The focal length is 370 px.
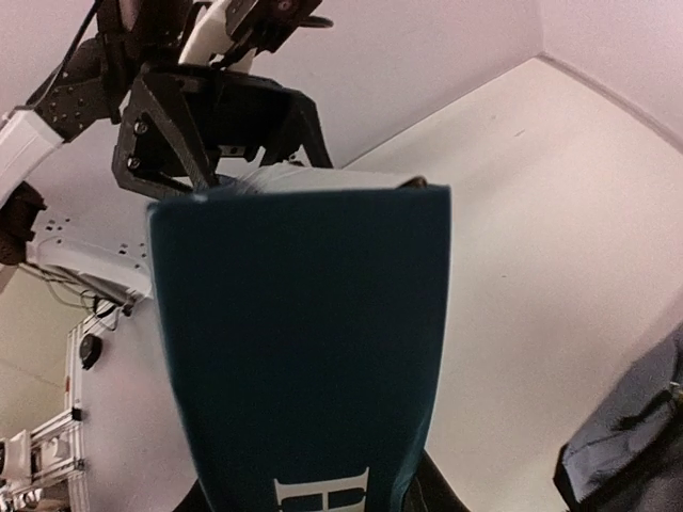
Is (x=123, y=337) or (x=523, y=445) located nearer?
(x=523, y=445)

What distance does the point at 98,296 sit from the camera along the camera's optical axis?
0.671 m

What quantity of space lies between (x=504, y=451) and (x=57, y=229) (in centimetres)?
58.0

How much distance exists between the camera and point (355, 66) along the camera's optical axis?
552 millimetres

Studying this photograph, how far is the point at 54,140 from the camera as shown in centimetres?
24.0

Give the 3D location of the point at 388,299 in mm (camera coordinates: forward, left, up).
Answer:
(54, -8, -6)

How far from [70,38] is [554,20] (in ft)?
2.775

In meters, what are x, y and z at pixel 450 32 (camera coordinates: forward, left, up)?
(0.554, -0.210, 0.402)

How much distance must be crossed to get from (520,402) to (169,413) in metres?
0.525

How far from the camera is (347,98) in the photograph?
591 millimetres

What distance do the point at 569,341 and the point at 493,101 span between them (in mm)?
442

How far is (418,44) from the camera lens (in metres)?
0.554

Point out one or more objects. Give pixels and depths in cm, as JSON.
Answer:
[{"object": "cover", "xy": [299, 340], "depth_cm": 5.3}]

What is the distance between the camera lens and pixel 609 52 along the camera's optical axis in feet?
1.477

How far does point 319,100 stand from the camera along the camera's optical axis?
57.8 centimetres

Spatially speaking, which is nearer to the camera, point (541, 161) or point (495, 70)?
point (541, 161)

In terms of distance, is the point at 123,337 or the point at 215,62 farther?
the point at 123,337

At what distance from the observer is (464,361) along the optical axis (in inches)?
15.76
